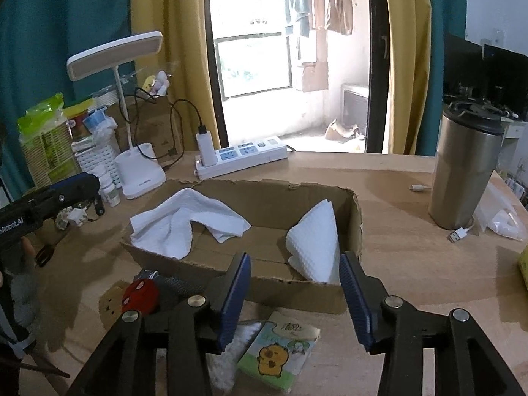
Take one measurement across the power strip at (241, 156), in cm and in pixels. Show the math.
Physical size ~ 18.6 cm
Edges: (195, 168), (285, 145)
Size in the image = sqrt((285 - 195)**2 + (168 - 145)**2) = 93 px
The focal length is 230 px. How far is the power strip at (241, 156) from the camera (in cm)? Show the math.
Distance from the camera = focal length * physical size / size in the image = 230 * 18.6 / 93 = 46.0 cm
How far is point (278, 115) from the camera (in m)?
2.37
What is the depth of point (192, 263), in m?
0.19
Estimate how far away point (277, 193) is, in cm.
28.2
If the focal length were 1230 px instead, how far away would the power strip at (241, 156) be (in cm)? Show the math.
Distance from the camera = focal length * physical size / size in the image = 1230 * 18.6 / 93 = 246.0 cm
